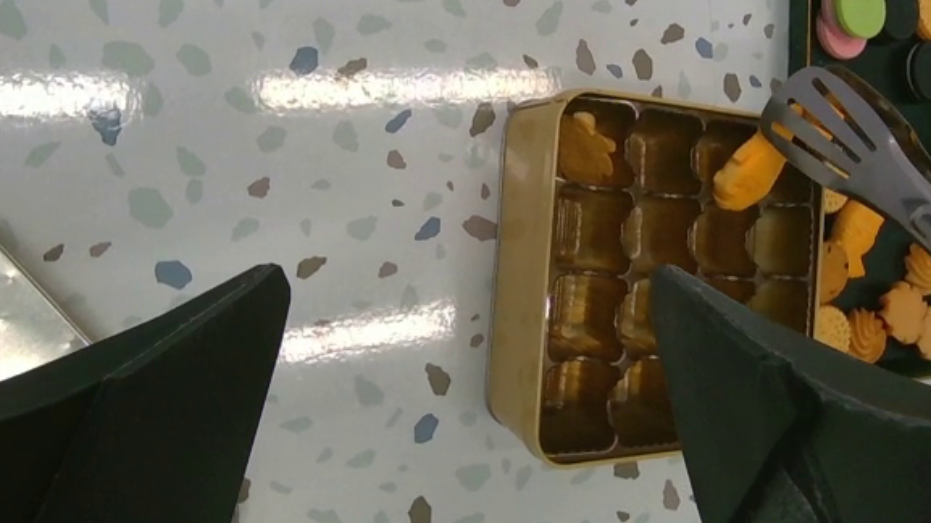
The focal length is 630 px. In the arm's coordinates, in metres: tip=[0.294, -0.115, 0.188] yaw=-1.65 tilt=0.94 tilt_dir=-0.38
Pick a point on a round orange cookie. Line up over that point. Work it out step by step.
Round orange cookie: at (904, 309)
Spot straight below the gripper: (345, 233)
Offset right in the picture ≈ 0.392 m
Offset up in the picture ≈ -0.062 m
Picture right, in the arm's axes = (cos(yaw), sin(yaw)) = (cos(-1.65), sin(-1.65)) = (-0.079, -0.997)
Picture up, in the arm's axes = (-sin(yaw), cos(yaw)) = (0.997, -0.079)
Move = offset right * picture right + offset up * picture up = 0.392 * (-0.079, -0.997) + (-0.062) * (0.997, -0.079) = (-0.093, -0.386) m
Goal = tip + move = (0.294, -0.115) + (-0.093, -0.386) = (0.201, -0.501) m
Distance to move = sqrt((-0.093)^2 + (-0.386)^2) = 0.397 m
Lined up to begin with (within 0.02 m)? 0.397 >= 0.02, so no
